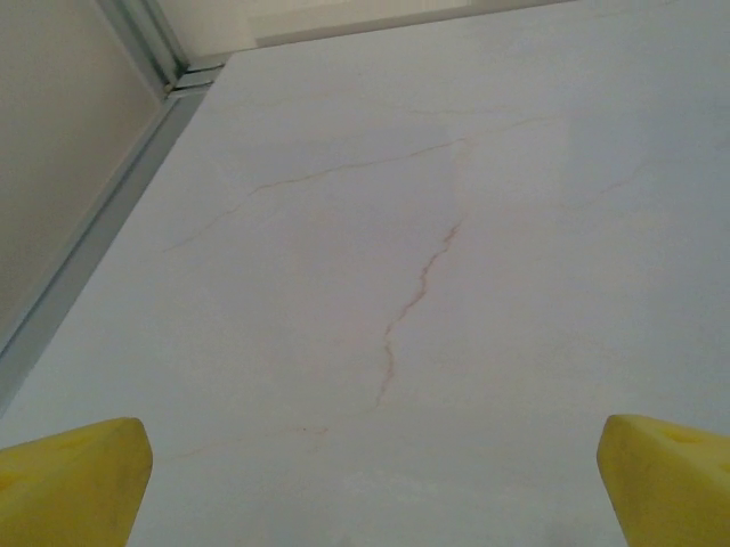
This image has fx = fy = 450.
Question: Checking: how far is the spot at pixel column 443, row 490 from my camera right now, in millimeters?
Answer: 150 millimeters

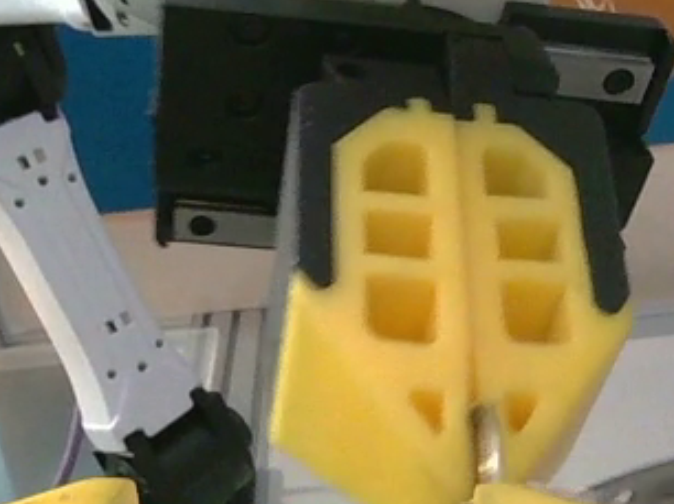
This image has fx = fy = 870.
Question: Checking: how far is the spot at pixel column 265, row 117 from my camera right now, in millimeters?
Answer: 162 millimeters

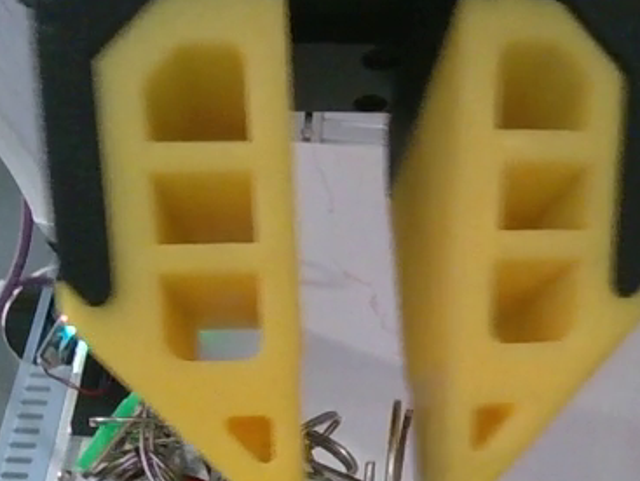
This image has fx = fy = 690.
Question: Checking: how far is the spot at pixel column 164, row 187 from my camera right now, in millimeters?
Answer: 75 millimeters

